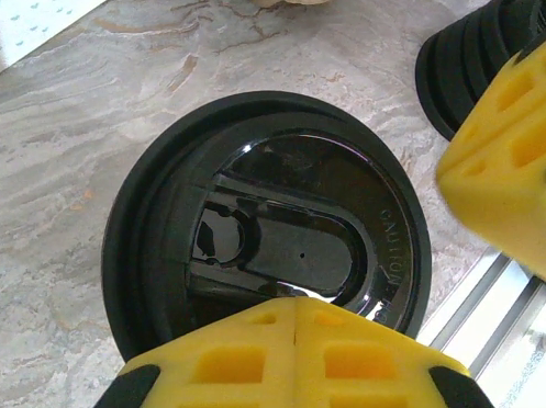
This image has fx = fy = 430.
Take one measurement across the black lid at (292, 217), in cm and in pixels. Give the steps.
True span ≈ 8.0 cm
Edges: (104, 233), (420, 207)
Span in pixels = √((420 − 104)² + (233 − 207)²) = 317 px
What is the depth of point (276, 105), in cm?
11.7
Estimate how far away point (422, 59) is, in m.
0.286
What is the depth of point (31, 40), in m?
0.191
